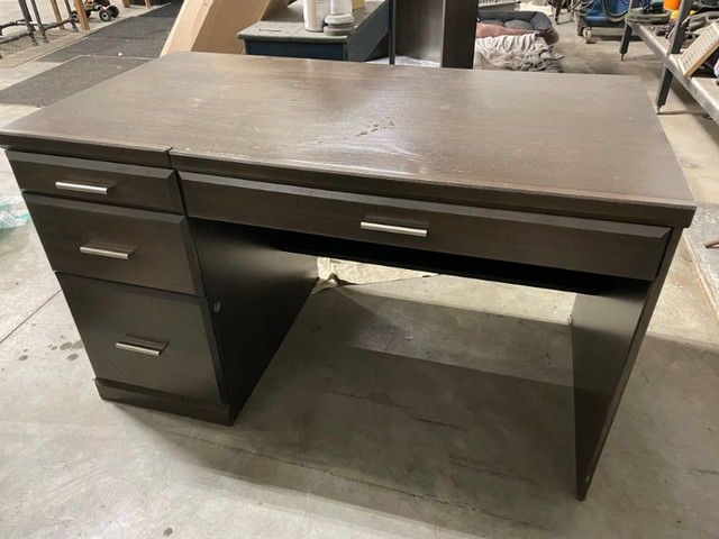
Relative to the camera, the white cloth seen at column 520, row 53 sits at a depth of 3.76 m.
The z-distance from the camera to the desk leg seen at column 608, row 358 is 1.68 m.
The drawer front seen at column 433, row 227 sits 1.50 m from the camera.
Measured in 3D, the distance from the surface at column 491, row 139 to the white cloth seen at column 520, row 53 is 2.40 m.
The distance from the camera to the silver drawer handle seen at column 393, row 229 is 1.51 m.
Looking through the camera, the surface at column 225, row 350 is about 1.82 m away.
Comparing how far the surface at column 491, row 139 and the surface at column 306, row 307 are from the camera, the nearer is the surface at column 491, row 139.
